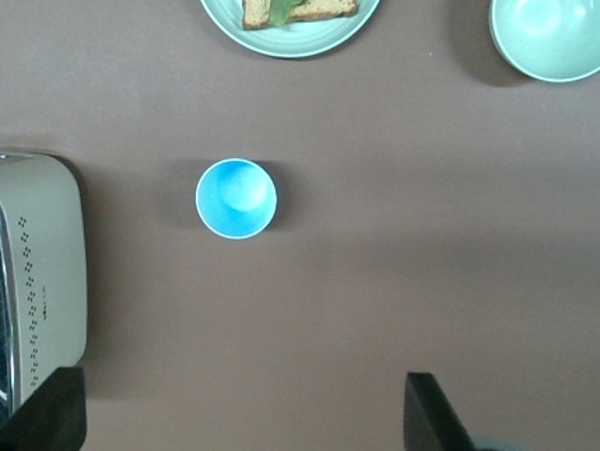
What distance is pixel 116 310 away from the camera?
622 mm

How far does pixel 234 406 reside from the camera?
649 millimetres

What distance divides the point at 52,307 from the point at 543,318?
524 millimetres

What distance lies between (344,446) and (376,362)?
113 millimetres

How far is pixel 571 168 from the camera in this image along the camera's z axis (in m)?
0.59

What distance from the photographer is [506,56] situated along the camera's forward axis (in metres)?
0.51

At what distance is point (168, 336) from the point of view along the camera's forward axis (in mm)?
630

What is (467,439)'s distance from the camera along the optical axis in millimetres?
120

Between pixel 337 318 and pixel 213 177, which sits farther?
pixel 337 318

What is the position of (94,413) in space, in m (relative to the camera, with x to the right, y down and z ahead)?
(-0.246, 0.225, 0.650)

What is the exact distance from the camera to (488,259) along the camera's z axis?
0.61m

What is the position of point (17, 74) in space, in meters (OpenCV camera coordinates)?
(-0.305, -0.162, 0.563)

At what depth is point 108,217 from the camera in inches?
23.58

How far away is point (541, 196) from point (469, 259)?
10.4 cm

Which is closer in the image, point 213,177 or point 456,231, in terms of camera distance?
point 213,177

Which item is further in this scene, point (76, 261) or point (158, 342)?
point (158, 342)

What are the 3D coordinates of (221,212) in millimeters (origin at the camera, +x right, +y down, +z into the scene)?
(-82, -14, 566)

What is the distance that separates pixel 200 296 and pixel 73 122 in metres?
0.24

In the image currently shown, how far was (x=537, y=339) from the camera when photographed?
63.4cm

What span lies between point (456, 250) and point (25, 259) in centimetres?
43.6

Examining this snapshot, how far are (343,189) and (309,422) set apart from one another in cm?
28.0
